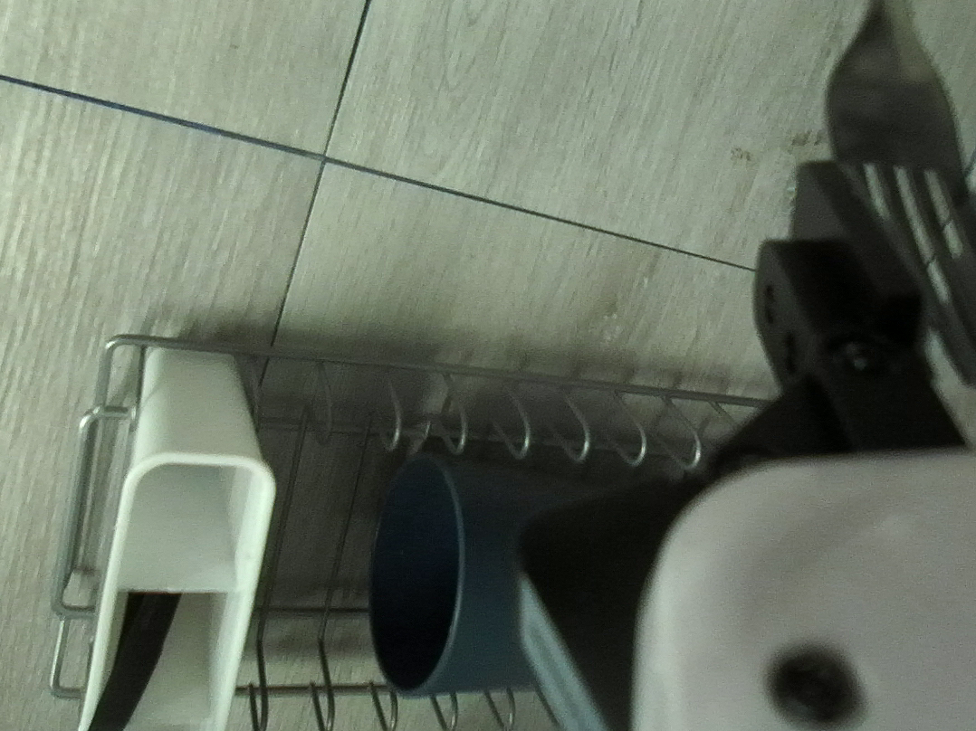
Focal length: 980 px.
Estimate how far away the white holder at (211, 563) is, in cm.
32.7
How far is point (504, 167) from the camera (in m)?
0.405
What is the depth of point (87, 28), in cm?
34.1
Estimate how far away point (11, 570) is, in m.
0.390
